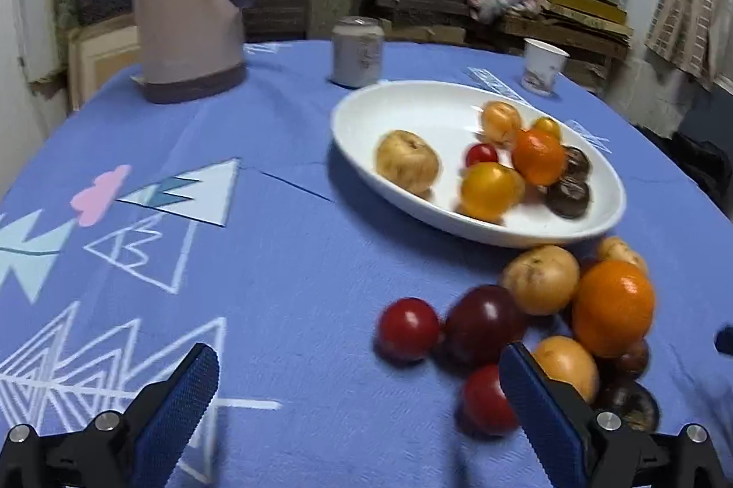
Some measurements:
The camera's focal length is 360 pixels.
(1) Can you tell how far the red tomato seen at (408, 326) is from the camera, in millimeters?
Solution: 156 millimeters.
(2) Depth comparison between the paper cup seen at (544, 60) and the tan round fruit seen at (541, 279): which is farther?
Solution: The paper cup.
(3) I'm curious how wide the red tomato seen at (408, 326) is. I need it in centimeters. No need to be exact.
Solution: 3 centimeters.
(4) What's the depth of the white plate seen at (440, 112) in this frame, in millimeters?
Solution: 359 millimeters.
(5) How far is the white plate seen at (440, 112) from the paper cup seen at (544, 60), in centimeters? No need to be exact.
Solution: 27 centimeters.
